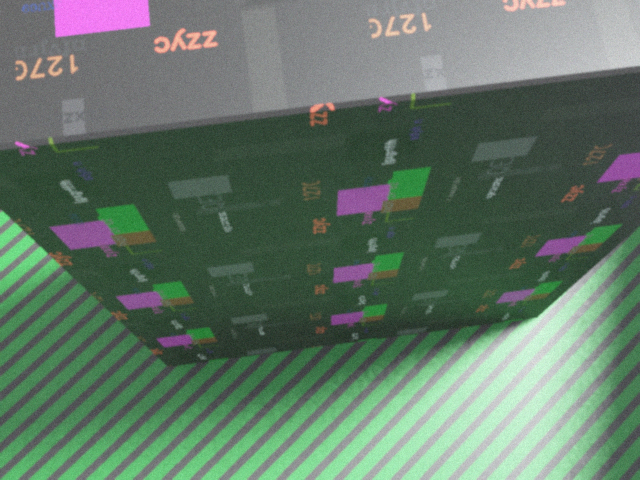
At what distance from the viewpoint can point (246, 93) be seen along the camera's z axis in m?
0.15

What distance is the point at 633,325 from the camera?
359mm

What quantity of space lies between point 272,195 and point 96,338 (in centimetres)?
20.1

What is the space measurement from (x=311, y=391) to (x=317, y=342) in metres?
0.02

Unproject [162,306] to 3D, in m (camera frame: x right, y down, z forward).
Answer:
(-0.047, 0.020, 0.258)

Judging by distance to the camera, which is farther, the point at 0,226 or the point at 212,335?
the point at 0,226

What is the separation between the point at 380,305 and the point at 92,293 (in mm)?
104

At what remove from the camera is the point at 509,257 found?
0.26m

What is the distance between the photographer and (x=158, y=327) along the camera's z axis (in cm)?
28.4

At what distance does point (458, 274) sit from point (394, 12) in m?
0.13

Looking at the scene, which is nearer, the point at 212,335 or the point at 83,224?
the point at 83,224

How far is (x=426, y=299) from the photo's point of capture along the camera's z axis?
298 millimetres

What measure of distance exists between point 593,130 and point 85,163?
9.8 centimetres

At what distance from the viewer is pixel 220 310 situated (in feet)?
0.90

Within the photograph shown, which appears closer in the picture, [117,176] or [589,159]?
[117,176]

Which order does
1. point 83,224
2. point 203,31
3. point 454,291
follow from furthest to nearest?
point 454,291, point 83,224, point 203,31

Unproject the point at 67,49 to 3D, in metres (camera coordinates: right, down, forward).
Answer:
(-0.044, -0.033, 0.149)

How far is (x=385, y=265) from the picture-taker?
0.25 m

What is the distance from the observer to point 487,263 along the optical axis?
26.1 cm

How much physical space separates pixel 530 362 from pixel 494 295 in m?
0.06

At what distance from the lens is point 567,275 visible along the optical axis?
291mm

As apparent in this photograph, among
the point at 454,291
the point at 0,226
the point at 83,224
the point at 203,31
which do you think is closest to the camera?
the point at 203,31

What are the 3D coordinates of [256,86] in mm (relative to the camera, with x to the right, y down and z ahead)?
(-11, -26, 147)
